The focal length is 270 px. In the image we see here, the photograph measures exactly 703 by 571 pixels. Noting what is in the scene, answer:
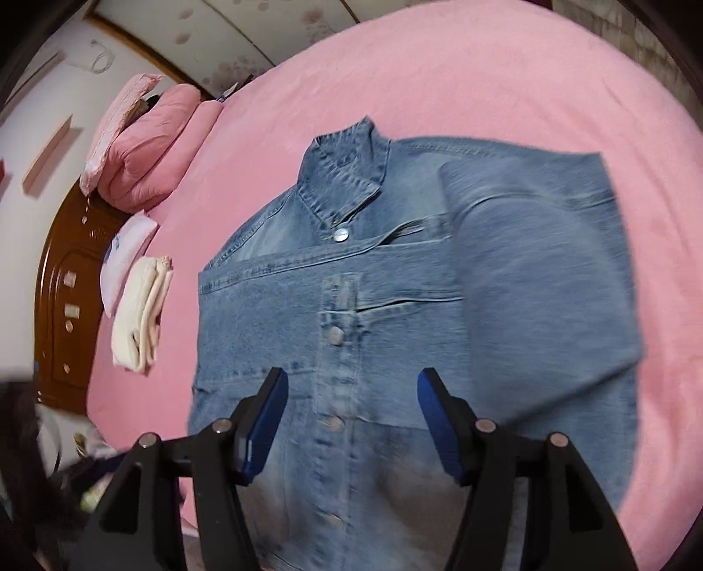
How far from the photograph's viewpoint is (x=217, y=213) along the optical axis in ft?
1.67

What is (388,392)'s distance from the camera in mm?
218

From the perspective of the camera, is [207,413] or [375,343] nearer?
[375,343]

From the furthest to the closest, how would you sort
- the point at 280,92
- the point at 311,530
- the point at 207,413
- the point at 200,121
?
1. the point at 200,121
2. the point at 280,92
3. the point at 207,413
4. the point at 311,530

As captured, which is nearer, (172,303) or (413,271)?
(413,271)

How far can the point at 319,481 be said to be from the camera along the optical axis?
8.58 inches

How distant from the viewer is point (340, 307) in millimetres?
266

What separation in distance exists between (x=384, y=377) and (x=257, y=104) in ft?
3.18

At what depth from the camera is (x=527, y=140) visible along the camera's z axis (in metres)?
0.22

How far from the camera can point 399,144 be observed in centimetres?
29.6

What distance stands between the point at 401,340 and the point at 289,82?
0.91 metres

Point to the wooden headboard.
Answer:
[66,286]

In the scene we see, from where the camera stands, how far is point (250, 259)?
14.53 inches

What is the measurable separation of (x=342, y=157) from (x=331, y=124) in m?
0.14

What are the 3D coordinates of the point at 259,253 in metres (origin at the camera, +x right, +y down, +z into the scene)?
(-0.136, -0.070, 0.367)

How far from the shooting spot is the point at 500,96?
24.9 centimetres

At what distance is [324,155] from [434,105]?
181mm

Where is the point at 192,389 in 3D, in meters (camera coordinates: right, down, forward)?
(-0.257, 0.140, 0.360)
